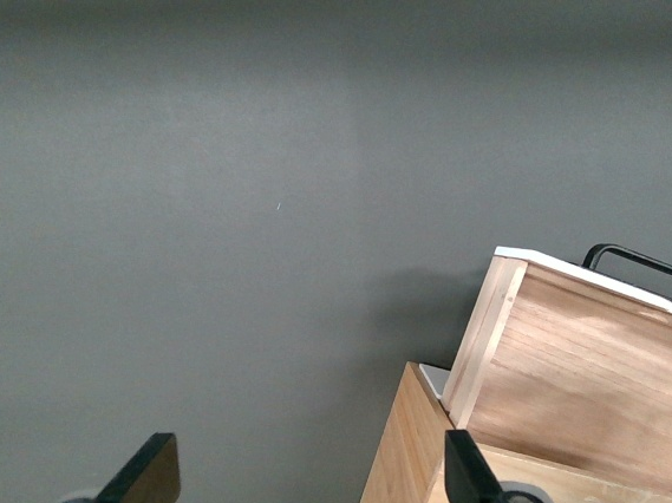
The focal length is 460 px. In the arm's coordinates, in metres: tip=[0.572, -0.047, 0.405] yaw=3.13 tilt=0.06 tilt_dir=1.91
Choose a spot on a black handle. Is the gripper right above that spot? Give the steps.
Black handle: pixel (594, 254)
Spot straight below the gripper: (327, 289)
Error right in the image ≈ 0.259 m
Error up in the image ≈ 0.048 m
Image right, in the arm's axes = (cos(yaw), sin(yaw)) = (cos(3.13), sin(3.13)) = (-1.000, 0.012)
Image up, in the arm's axes = (-sin(yaw), cos(yaw)) = (-0.012, -1.000)
Move = error right * image right + error up * image up = 0.259 * (-1.000, 0.012) + 0.048 * (-0.012, -1.000) = (-0.260, -0.045) m
New position = tip + move = (0.572, -0.047) + (-0.260, -0.045) = (0.312, -0.092) m
Length of the move = sqrt((-0.260)^2 + (-0.045)^2) = 0.264 m
Lined up (within 0.02 m)? 0.264 >= 0.02, so no
